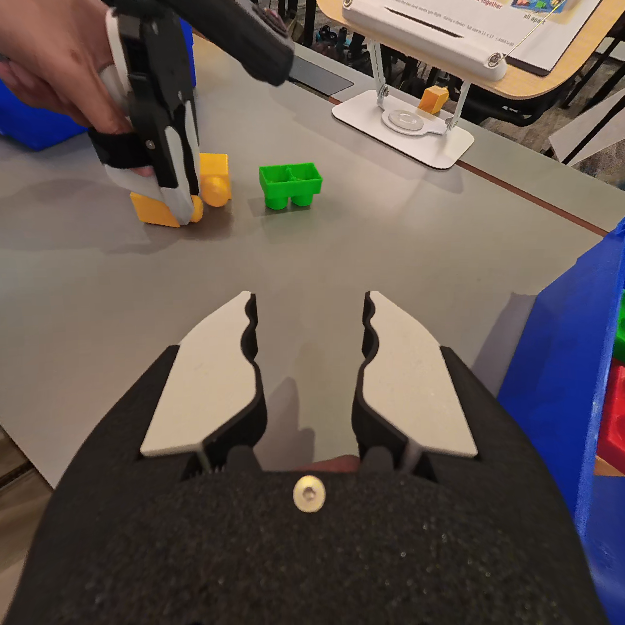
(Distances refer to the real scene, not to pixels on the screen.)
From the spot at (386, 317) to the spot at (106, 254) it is 273 mm.
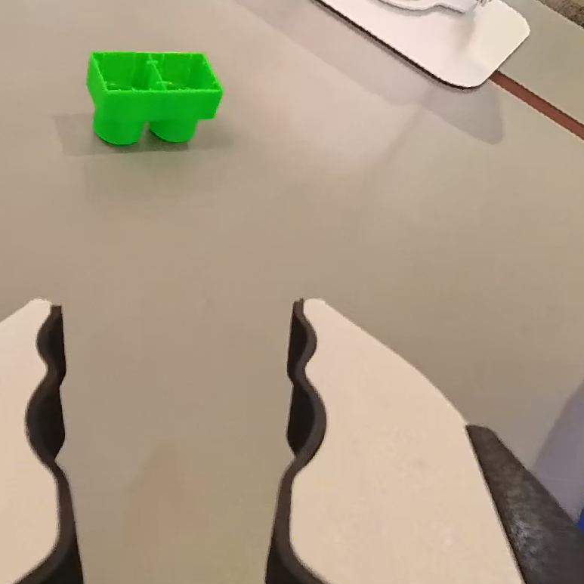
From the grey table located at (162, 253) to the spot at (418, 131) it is 223 mm.
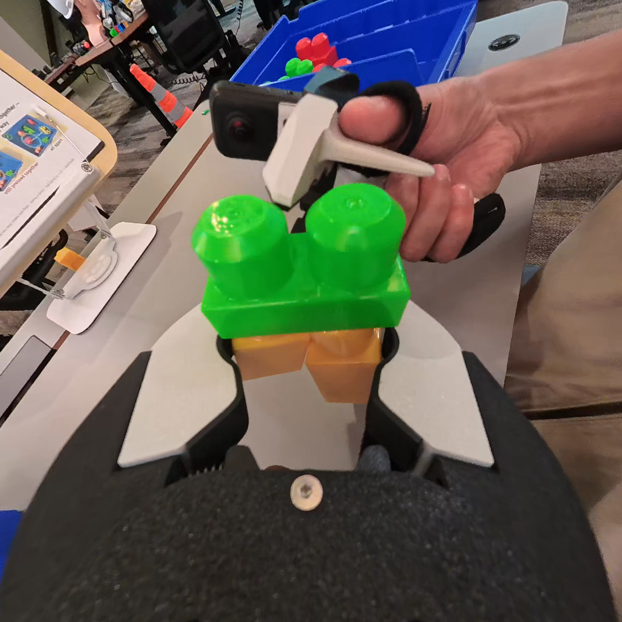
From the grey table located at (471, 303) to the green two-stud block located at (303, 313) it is 198 mm.
